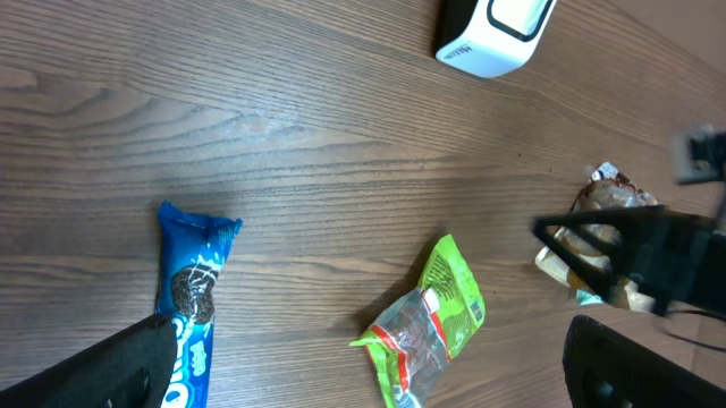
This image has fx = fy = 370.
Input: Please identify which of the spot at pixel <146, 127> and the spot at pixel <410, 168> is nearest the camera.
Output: The spot at pixel <146, 127>
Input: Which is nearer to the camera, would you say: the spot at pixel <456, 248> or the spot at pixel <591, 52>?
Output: The spot at pixel <456, 248>
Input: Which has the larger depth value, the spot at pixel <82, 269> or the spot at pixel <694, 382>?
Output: The spot at pixel <82, 269>
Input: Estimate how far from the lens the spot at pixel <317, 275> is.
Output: 35.5 centimeters
